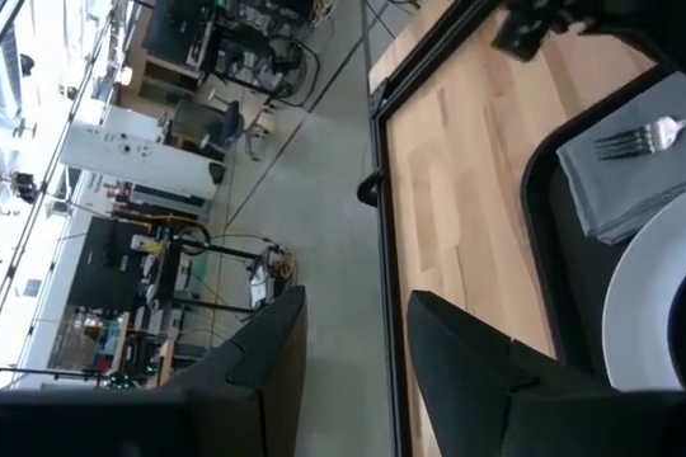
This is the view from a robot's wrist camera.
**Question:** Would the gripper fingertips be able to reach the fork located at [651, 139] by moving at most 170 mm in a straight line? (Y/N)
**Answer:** N

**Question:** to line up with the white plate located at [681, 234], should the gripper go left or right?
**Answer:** right

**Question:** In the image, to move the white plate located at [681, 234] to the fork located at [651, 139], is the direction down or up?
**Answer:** up

